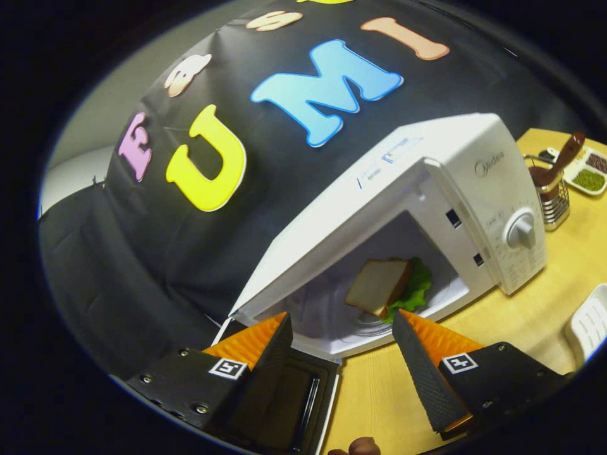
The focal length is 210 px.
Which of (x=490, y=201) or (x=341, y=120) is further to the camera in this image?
(x=341, y=120)

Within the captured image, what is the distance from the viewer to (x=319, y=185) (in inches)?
20.16

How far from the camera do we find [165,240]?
0.664m

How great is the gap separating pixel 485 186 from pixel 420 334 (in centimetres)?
13.1

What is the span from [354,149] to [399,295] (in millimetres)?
396

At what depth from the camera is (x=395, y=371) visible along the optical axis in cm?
21.9

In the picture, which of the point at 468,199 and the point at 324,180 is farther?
the point at 324,180

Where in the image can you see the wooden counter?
[571,253]

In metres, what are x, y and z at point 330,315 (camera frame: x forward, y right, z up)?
(0.382, 0.050, -0.207)

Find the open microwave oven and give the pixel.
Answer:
(432, 208)

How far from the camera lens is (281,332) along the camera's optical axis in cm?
12.4

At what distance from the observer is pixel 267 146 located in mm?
497

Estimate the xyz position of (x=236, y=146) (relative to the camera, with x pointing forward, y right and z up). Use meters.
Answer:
(0.489, -0.191, 0.246)

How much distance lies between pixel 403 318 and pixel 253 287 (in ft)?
0.685

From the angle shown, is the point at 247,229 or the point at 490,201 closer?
the point at 490,201

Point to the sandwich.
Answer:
(385, 287)

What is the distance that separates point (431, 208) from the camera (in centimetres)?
15.1

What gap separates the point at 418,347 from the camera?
0.079 meters

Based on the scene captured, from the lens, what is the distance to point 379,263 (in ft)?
1.119

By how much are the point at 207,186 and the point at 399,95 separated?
2.002 ft
